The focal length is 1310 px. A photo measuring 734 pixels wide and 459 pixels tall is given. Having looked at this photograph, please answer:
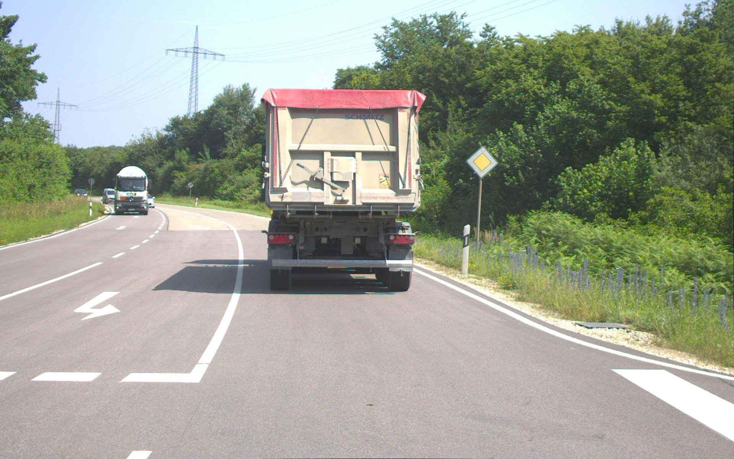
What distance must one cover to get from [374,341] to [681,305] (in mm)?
5071

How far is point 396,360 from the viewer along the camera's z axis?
13.1m

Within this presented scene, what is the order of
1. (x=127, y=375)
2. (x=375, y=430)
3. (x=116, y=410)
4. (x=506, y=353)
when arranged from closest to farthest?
1. (x=375, y=430)
2. (x=116, y=410)
3. (x=127, y=375)
4. (x=506, y=353)

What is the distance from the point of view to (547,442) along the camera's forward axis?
8.68 meters

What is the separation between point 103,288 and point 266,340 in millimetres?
8944

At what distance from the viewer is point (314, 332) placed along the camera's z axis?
15800 mm

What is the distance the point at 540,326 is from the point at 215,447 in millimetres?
8957

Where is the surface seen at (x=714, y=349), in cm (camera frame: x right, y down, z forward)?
(385, 136, 1442)

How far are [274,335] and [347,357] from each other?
2217mm

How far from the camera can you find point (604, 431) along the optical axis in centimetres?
917

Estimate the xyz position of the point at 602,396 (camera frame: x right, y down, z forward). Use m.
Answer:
(1.99, 1.42, 10.95)

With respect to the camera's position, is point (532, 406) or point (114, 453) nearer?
point (114, 453)

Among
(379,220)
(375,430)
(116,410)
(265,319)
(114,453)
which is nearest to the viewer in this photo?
(114,453)

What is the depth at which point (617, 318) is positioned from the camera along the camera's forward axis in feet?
59.0

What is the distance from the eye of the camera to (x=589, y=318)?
18.6m

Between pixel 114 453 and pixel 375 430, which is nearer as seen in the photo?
pixel 114 453

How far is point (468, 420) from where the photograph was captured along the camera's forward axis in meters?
9.63

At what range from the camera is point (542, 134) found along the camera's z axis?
5156 centimetres

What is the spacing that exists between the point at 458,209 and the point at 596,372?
166 feet

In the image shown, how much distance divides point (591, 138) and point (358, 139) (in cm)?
3104

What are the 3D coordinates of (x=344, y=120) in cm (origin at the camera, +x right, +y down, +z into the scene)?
(-33, -168, 2119)

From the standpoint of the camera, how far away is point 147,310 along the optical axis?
18.5 m

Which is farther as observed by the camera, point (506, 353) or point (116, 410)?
point (506, 353)
